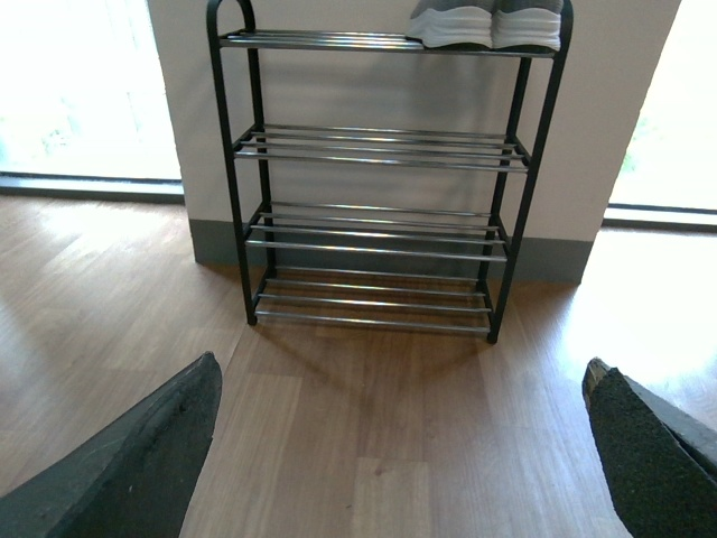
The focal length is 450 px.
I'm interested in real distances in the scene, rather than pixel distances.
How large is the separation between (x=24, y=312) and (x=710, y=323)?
1499 millimetres

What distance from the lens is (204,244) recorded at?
1168 mm

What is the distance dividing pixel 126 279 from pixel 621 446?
1.20 m

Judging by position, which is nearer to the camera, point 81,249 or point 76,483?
point 76,483

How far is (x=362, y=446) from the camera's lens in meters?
0.69

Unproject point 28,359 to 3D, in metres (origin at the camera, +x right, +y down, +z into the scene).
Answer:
(-0.630, 0.162, 0.847)

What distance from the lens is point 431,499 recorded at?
0.61m

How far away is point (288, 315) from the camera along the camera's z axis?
958 millimetres

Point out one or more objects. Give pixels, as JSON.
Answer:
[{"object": "pale wall", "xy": [370, 91]}]

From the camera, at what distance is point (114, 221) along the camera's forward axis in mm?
1409

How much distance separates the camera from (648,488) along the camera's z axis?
3.04 inches

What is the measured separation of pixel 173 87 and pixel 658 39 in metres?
0.94

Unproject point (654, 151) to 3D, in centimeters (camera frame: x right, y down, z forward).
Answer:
(91.8, -37.9, 136.6)

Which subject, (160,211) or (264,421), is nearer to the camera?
(264,421)

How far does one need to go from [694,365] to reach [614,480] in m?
0.96

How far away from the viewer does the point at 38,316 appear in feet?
3.18

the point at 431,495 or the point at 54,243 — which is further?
the point at 54,243

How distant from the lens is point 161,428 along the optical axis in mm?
75
